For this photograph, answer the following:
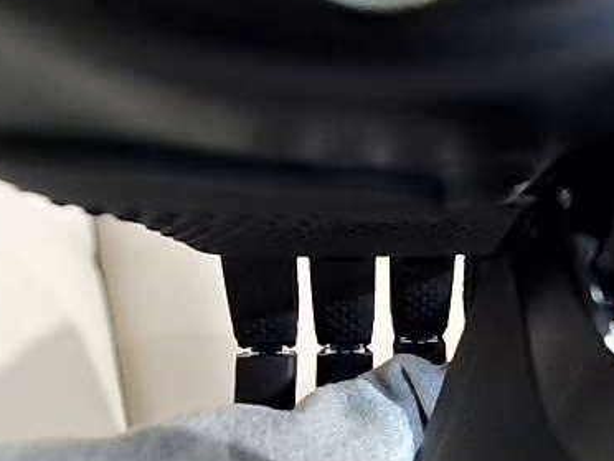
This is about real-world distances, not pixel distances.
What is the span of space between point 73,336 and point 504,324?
32.3 cm

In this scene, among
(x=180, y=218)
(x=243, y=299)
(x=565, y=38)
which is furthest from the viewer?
(x=243, y=299)

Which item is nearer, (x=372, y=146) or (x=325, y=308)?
(x=372, y=146)

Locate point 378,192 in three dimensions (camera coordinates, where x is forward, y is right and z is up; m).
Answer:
(0.071, 0.010, 0.005)

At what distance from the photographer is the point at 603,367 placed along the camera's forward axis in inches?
2.22

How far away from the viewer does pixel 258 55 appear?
2.27 inches

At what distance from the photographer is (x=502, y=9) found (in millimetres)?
51

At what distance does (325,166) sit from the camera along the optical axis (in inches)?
2.67

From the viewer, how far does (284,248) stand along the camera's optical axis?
0.093 meters

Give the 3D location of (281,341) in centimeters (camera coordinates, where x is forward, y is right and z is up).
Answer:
(13.6, -0.7, -3.0)

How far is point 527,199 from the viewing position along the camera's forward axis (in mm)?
70

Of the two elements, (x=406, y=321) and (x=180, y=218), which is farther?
(x=406, y=321)

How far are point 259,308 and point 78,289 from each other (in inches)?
10.77

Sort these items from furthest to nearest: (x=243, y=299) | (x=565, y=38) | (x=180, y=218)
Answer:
1. (x=243, y=299)
2. (x=180, y=218)
3. (x=565, y=38)

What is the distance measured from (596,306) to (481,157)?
24 mm

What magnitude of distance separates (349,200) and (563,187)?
30 millimetres

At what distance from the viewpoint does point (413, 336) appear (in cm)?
14.0

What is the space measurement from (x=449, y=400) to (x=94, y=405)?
29.9 cm

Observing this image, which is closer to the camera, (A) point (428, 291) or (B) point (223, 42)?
(B) point (223, 42)

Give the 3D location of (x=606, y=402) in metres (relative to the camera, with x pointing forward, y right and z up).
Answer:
(0.056, 0.038, -0.021)

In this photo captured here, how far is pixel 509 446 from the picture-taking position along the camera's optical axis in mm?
69

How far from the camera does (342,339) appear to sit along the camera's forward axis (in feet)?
0.487

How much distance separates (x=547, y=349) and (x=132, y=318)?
1.166 feet
